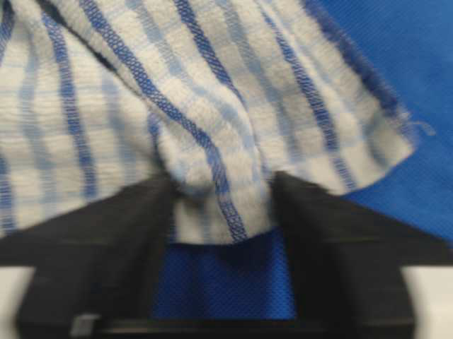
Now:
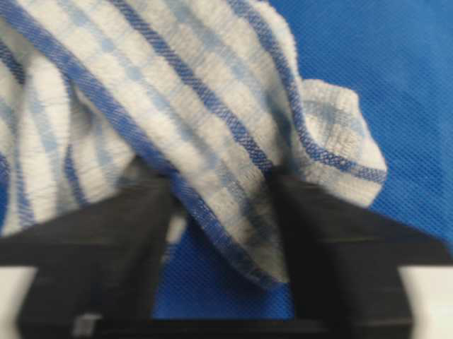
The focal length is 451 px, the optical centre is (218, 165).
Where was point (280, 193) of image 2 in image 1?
on the gripper
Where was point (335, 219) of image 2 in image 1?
on the gripper
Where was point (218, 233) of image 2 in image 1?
moved
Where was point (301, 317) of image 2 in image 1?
on the gripper
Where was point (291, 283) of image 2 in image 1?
on the gripper
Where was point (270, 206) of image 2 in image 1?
on the gripper
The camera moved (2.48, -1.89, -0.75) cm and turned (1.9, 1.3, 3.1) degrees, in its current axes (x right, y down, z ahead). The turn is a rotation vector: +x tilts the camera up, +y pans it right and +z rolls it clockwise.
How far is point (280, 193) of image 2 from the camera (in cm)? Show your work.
Match in image 1: it moves with the camera, so can't triangulate
Estimated depth ≈ 11.3 cm
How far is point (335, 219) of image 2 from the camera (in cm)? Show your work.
Match in image 1: it moves with the camera, so can't triangulate
Estimated depth ≈ 8.3 cm
